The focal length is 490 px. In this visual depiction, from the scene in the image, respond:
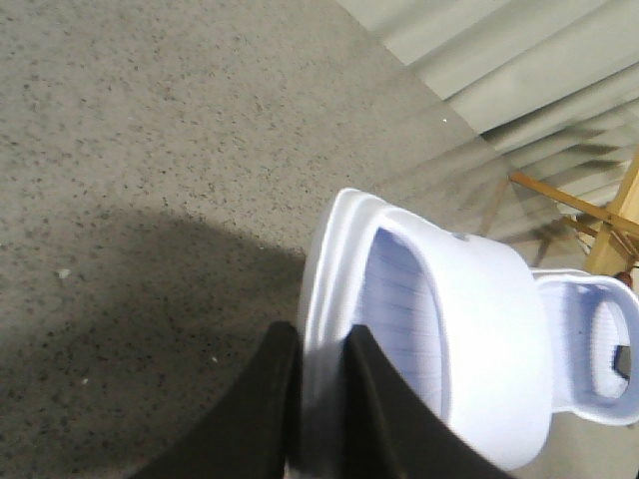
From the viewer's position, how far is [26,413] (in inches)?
6.38

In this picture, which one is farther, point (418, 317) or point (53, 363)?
point (53, 363)

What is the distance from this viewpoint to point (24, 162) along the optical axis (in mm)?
192

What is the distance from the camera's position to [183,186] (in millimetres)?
255

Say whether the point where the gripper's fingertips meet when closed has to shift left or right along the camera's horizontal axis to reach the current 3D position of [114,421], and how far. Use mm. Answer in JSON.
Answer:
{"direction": "left", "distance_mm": 76}

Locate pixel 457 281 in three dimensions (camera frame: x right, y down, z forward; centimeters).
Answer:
(4.1, 1.9, 14.8)

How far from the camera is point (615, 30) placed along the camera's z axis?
68.3 cm

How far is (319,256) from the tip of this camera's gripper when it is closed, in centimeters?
2.4

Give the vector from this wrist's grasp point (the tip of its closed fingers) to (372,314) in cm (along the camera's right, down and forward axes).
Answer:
(1.7, -0.4, 3.5)

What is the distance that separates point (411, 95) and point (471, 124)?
26.3cm

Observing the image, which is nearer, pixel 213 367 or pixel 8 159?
pixel 8 159

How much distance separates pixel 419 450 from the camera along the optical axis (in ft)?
0.222

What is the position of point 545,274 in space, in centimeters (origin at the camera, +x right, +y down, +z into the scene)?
(11.4, 2.8, 25.0)

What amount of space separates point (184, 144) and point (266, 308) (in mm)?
100

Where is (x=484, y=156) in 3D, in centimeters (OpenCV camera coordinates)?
(29.3, -11.4, 88.1)

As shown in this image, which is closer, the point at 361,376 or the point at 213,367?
the point at 361,376

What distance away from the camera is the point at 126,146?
0.235m

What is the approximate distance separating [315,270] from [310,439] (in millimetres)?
36

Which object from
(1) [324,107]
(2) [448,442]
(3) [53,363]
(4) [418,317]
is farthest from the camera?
(1) [324,107]

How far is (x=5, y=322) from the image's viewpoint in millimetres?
167

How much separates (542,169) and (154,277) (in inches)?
41.52

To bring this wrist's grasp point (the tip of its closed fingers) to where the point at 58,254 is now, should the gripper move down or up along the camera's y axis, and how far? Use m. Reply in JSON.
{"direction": "up", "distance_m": 0.020}

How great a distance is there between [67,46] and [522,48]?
63.0 centimetres

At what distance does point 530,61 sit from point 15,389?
29.46 inches

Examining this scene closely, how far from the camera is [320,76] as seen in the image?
44.1 centimetres

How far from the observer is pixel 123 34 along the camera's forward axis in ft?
0.854

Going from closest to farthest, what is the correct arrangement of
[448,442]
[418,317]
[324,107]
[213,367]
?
[448,442]
[418,317]
[213,367]
[324,107]
